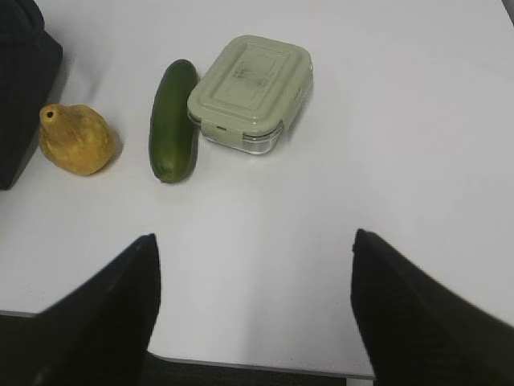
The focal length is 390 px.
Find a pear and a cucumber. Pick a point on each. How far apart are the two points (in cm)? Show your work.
Pear: at (77, 141), depth ≈ 38.6 cm
Cucumber: at (173, 134), depth ≈ 40.8 cm
Offset in the image plane ≈ 8.9 cm
Depth offset = 40.8 - 38.6 = 2.2 cm
Straight-line distance = √(offset in the image plane² + depth offset²) = √(8.9² + 2.2²) = 9.2 cm
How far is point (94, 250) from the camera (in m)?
0.379
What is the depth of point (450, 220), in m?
0.392
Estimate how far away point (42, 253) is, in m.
0.377
